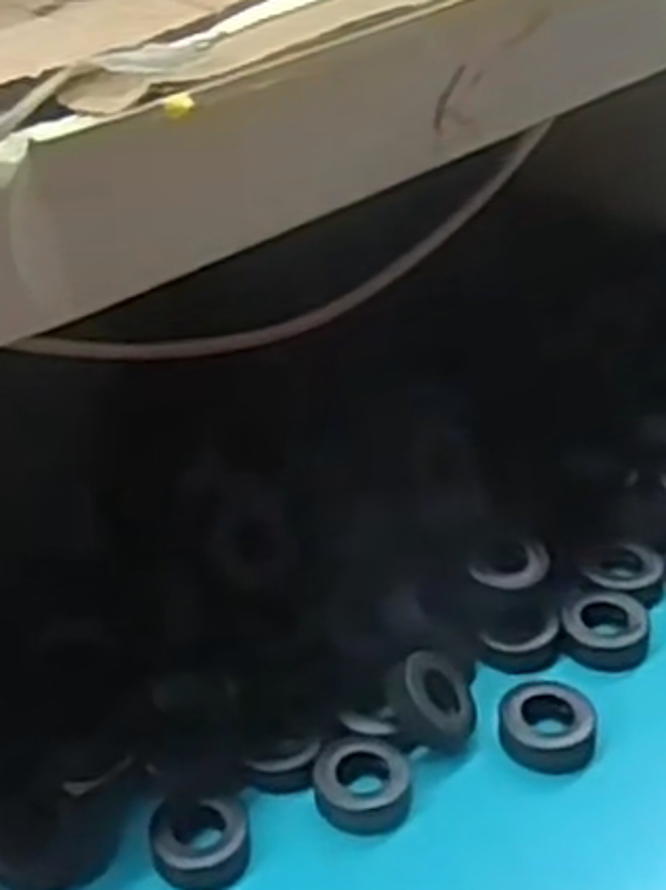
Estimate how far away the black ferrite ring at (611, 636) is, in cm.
55.0
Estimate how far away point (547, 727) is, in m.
0.501
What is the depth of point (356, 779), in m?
0.485
